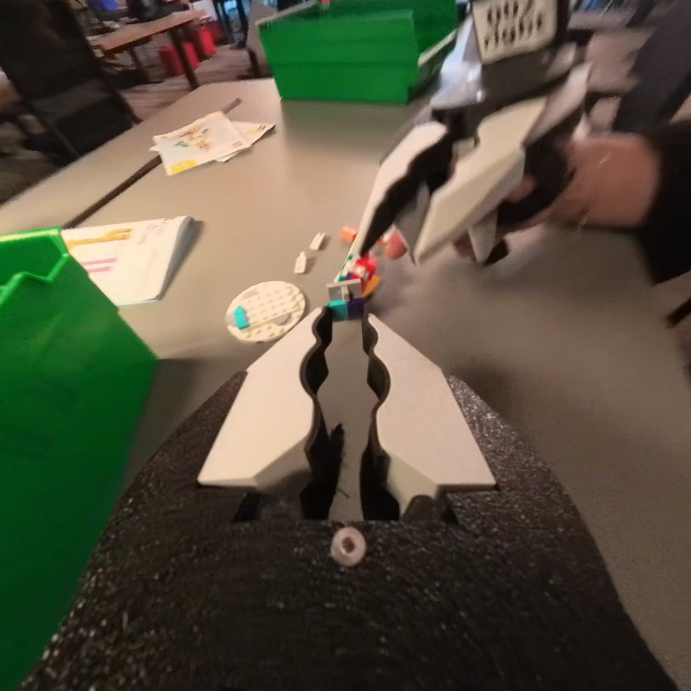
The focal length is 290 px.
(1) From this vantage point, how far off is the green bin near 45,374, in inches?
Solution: I'd estimate 5.1 inches.
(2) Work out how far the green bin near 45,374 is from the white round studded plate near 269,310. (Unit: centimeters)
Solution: 13.1 centimeters or so.
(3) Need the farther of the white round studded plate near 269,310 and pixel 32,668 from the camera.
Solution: The white round studded plate near 269,310 sits farther back.
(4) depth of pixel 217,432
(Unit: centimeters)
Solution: About 7.4 centimeters from the camera.
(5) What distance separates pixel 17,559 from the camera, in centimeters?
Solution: Depth: 11.0 centimeters.
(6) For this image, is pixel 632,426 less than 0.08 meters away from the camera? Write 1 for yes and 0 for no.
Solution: 0
